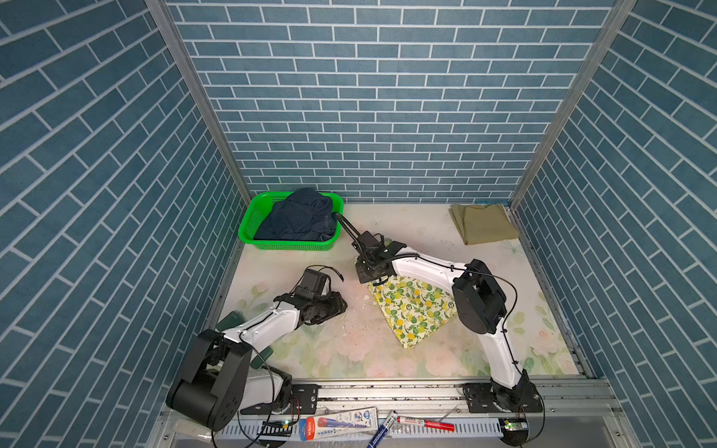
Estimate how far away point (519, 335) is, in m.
0.876
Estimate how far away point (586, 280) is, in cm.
85.7
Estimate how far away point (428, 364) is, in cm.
81.6
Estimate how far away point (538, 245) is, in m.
1.109
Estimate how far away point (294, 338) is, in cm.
86.2
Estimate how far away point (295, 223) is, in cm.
111.3
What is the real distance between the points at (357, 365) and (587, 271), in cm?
75.8
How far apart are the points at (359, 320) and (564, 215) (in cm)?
78.8
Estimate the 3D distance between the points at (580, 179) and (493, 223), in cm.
34.1
